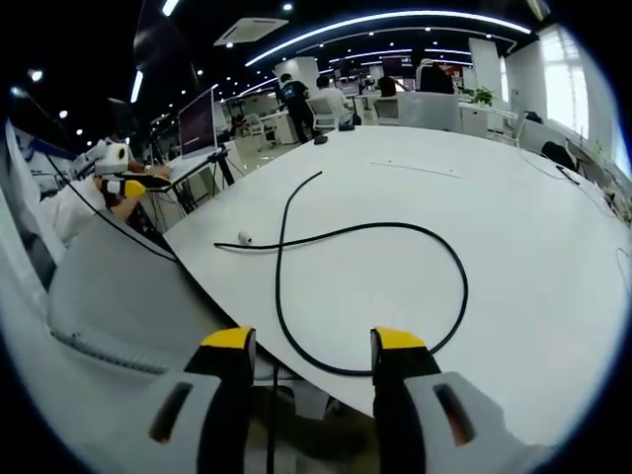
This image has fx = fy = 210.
The real-world distance between the spot at <184, 170> and the spot at <351, 190> is approximately 560 mm.
Looking at the spot at <351, 190> and the spot at <295, 152>, the camera sits closer to the spot at <351, 190>.
The spot at <282, 338> and the spot at <291, 279> are 98 mm apart.
The vector from the spot at <380, 226> to the spot at <327, 269> has a length of 132 mm.
